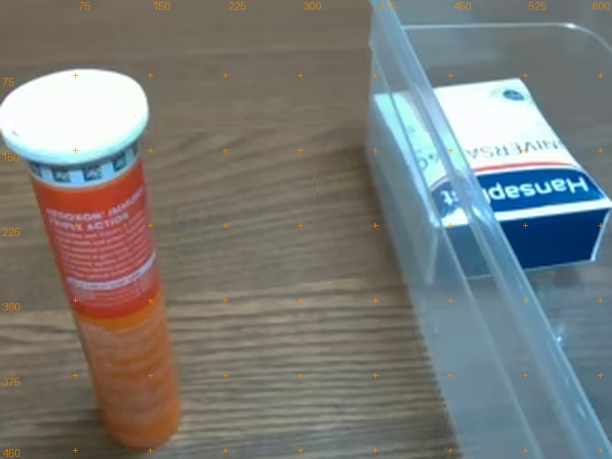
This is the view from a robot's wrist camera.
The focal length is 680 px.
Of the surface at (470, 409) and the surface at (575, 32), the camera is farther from the surface at (575, 32).
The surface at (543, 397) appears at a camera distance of 16.2 centimeters.
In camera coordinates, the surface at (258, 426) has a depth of 25.1 centimeters.
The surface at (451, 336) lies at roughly 24.7 centimeters from the camera.
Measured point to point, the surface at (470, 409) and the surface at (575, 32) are 21.3 centimeters apart.
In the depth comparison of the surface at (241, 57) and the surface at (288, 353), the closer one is the surface at (288, 353).
